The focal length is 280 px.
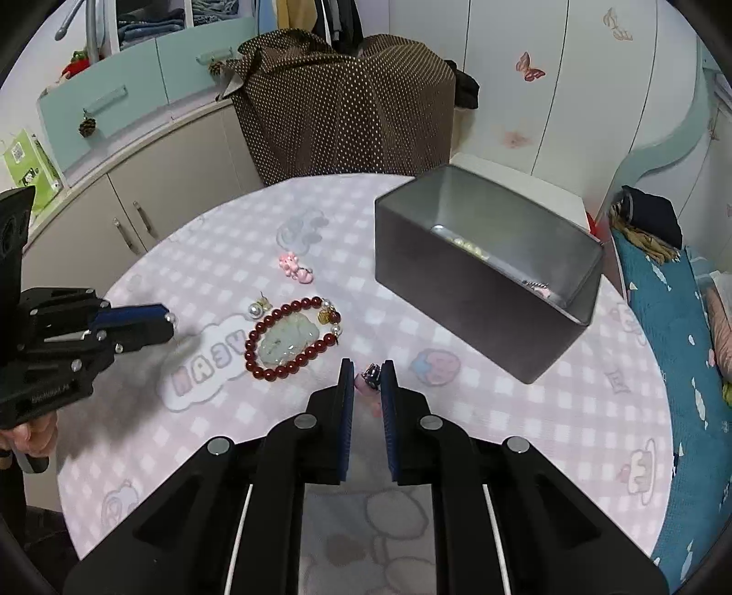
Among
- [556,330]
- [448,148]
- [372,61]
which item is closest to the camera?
[556,330]

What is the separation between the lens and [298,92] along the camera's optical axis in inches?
21.74

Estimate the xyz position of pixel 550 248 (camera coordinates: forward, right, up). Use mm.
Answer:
(182, 143, 38)

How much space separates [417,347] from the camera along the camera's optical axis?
0.181 metres

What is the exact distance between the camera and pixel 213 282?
223 millimetres

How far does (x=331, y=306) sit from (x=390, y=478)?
11.9 cm

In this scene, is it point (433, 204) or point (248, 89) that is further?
point (248, 89)

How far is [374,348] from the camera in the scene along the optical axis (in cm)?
18.1

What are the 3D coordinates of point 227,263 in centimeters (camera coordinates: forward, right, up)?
(23.8, -12.7, 3.2)

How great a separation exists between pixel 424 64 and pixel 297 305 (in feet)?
2.601

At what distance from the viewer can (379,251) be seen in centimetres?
19.4

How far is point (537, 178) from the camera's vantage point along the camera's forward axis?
3.352 feet

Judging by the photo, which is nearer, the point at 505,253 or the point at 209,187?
the point at 505,253

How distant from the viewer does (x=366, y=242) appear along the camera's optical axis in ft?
0.812

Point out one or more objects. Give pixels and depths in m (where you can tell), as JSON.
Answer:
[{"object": "jade pendant", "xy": [293, 341], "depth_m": 0.178}, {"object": "pink pig charm", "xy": [369, 381]}, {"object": "pink checked cloth", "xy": [503, 435]}, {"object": "teal sheet", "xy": [668, 330]}, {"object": "brown dotted cover", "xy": [348, 101], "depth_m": 0.497}, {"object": "grey metal box", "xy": [485, 293], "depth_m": 0.143}]

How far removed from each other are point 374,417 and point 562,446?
0.124 metres

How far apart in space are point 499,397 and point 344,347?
0.105 meters

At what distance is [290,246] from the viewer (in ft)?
0.814
